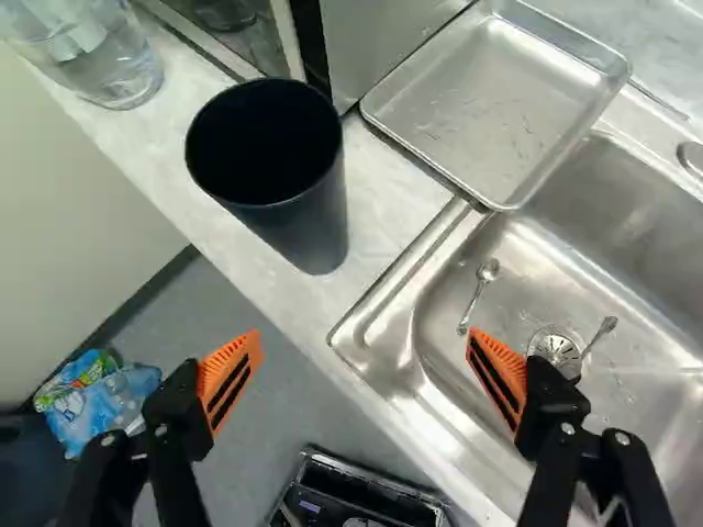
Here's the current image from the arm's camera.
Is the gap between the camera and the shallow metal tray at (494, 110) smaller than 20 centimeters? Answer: no
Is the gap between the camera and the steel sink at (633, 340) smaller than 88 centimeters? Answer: yes
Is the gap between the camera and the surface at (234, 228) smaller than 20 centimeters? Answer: no
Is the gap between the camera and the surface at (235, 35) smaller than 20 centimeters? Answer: no
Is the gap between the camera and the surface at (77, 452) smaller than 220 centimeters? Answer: yes
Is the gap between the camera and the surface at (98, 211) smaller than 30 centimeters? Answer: no
